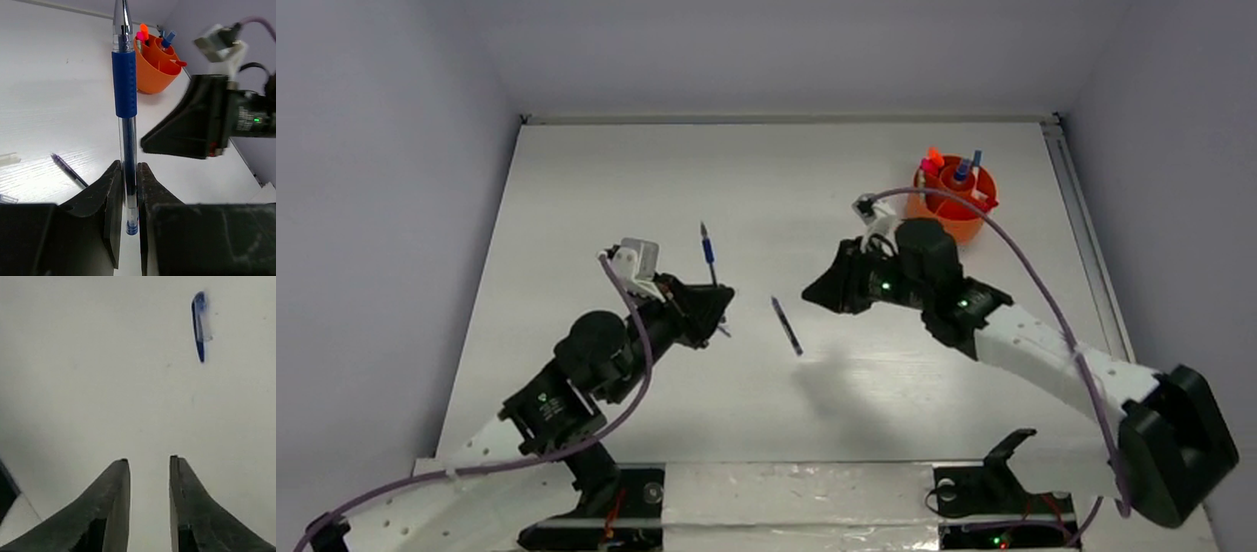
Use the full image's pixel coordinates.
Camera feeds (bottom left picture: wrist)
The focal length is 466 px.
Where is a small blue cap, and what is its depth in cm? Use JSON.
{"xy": [201, 323], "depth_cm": 33.6}
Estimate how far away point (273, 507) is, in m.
0.286
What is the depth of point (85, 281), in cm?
42.0
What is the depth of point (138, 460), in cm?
35.8
